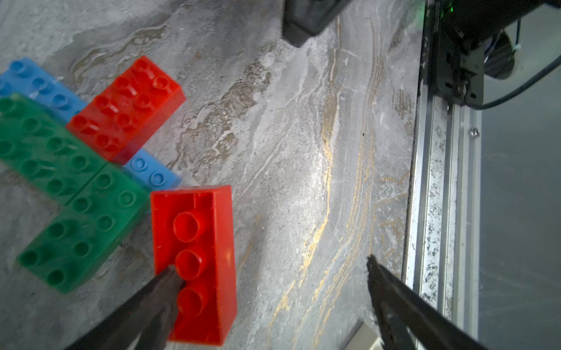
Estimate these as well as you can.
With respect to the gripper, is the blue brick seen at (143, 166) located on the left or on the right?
My answer: left.
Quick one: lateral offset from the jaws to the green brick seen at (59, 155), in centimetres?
My estimate is 12.6 centimetres left.
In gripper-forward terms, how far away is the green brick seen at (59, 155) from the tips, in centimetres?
Still 4.2 centimetres.
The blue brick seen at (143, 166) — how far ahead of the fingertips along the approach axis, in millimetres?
Around 60 millimetres to go.
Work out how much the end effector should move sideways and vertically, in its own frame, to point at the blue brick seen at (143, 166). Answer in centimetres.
Go 9.3 centimetres left and 2.5 centimetres up.
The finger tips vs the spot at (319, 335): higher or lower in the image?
In the image, the finger tips appear higher than the spot at (319, 335).
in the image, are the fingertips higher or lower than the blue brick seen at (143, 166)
In the image, the fingertips appear lower than the blue brick seen at (143, 166).
